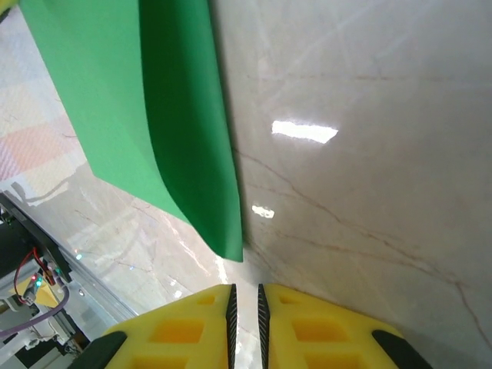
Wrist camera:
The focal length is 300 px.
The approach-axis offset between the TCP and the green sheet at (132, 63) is 1.4 cm.
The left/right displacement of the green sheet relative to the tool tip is 2.9 cm to the left.
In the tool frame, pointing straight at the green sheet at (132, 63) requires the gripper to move up.
